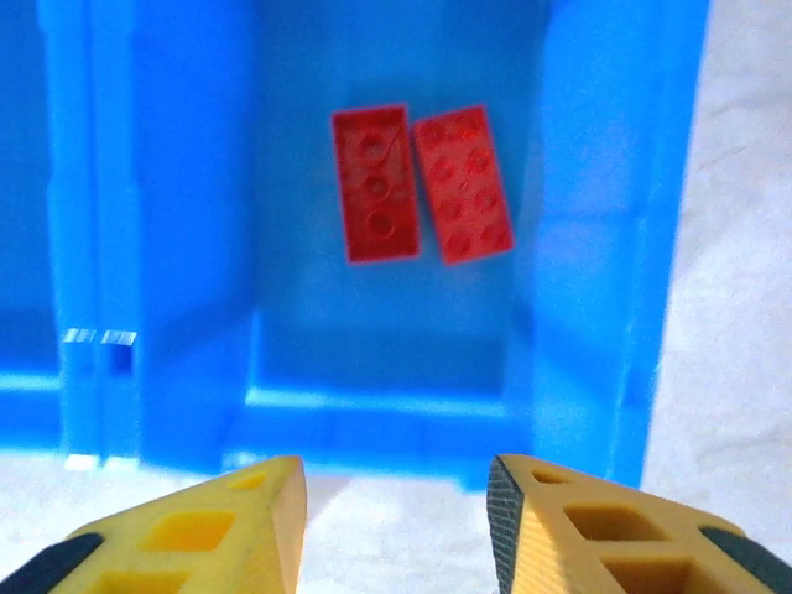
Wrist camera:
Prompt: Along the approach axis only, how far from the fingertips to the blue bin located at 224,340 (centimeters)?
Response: Approx. 10.5 cm

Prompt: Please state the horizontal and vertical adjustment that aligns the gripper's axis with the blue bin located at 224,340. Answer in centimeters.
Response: Left: 7.1 cm and down: 3.2 cm

